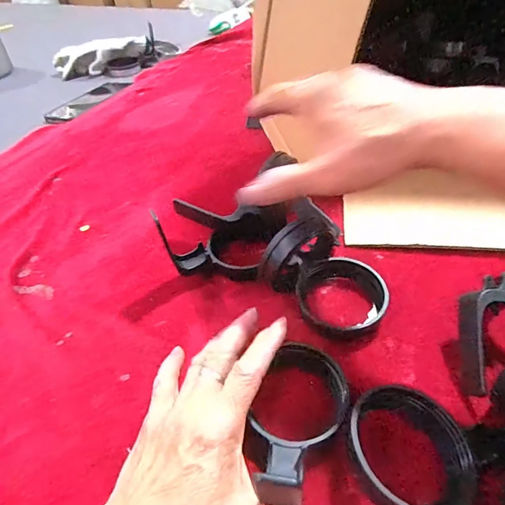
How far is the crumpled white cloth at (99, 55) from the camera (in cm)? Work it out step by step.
Endpoints: (52, 62), (144, 49)
True size: about 20.1 cm
Size in pixels = sqrt((144 - 52)^2 + (62 - 49)^2) = 93 px
Focal length: about 390 px
Depth = focal length * true size / size in pixels = 390 * 20.1 / 93 = 84.3 cm
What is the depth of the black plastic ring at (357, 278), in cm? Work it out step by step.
Endpoints: (296, 298), (389, 298)
True size: about 7.8 cm
Size in pixels = 389 - 296 = 93 px
Depth = focal length * true size / size in pixels = 390 * 7.8 / 93 = 32.7 cm
